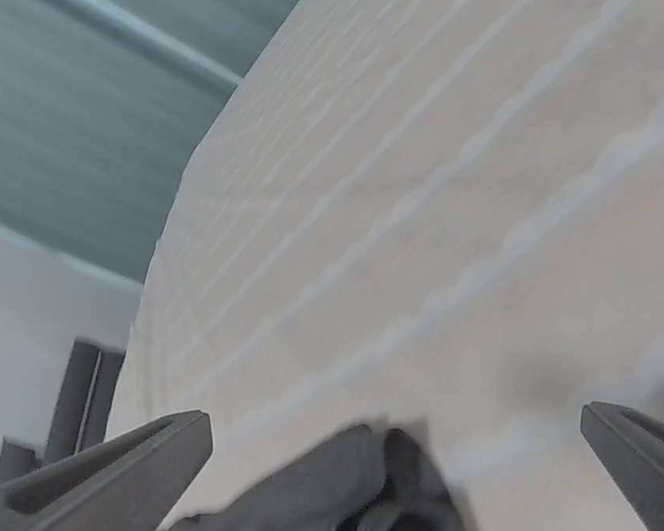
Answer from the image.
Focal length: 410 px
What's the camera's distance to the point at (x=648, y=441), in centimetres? 6.3 cm
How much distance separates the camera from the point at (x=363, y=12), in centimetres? 48.6 cm
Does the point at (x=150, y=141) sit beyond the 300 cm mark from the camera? No
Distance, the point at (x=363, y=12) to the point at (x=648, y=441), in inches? 22.3 in
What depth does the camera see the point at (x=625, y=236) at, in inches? 5.1 in
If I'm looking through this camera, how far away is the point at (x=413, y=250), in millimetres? 234 mm
